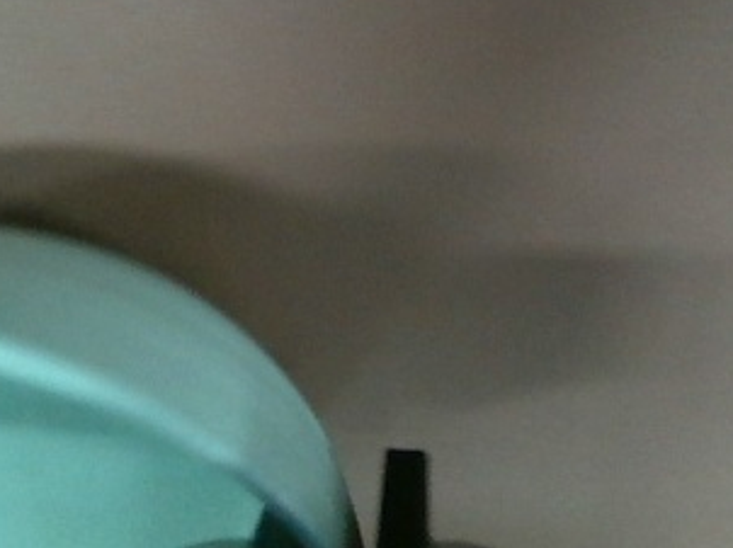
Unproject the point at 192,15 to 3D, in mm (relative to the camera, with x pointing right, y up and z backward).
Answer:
(-27, 40, -143)

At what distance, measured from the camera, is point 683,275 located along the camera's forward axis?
0.551ft

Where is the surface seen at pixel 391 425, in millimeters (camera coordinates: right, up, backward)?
(5, -30, -193)

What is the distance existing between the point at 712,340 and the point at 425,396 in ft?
0.184

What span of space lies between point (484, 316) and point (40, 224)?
81 mm

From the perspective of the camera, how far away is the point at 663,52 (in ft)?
0.467

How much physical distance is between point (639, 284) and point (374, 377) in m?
0.053

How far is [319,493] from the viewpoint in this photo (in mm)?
137

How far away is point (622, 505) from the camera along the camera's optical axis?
205 mm

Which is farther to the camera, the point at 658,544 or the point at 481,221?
the point at 658,544

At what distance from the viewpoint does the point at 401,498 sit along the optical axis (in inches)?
5.71

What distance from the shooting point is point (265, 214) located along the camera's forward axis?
164mm

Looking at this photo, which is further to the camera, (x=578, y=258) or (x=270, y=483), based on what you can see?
(x=578, y=258)

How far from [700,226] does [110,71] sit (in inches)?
4.05

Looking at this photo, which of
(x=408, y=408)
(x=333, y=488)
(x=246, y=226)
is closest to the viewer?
(x=333, y=488)

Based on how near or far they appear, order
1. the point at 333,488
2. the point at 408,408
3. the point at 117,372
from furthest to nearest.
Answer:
the point at 408,408 > the point at 333,488 > the point at 117,372

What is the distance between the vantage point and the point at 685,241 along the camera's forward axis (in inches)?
6.44

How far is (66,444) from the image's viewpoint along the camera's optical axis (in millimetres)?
179

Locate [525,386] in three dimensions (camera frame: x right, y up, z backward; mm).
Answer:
(31, -22, -186)

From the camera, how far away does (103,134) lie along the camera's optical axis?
0.156 m

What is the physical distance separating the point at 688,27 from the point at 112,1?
89 mm

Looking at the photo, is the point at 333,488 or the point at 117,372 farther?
the point at 333,488

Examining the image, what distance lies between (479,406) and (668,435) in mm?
40
